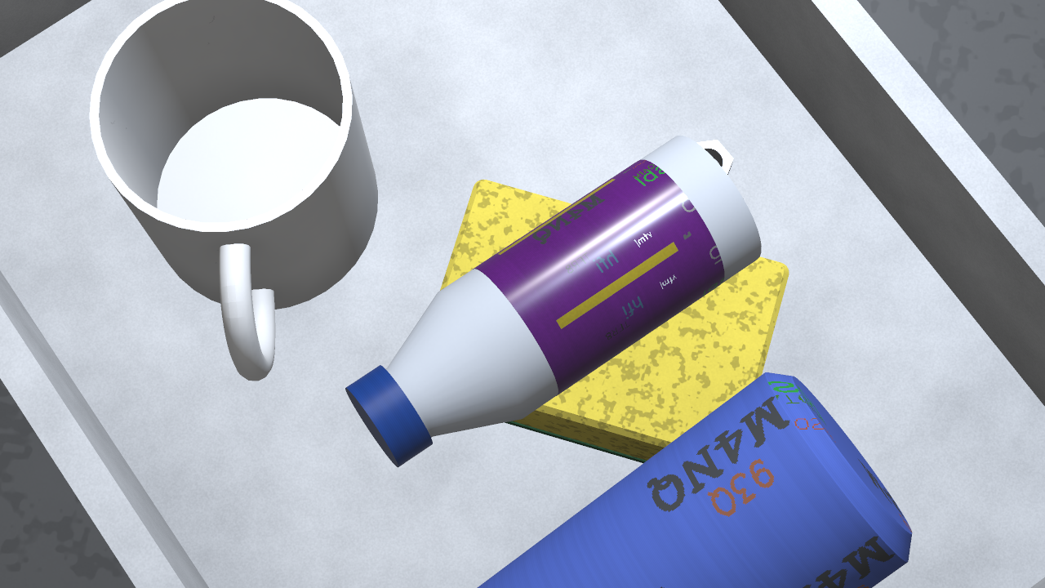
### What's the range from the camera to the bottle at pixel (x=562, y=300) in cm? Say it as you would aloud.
Fifty-six centimetres.

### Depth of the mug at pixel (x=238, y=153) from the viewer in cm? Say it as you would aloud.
Sixty-seven centimetres.

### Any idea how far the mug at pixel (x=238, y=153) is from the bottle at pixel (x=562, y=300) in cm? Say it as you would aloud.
Seventeen centimetres.

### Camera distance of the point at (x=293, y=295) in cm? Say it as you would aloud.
Sixty-five centimetres.

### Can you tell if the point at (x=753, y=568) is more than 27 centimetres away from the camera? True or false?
True.

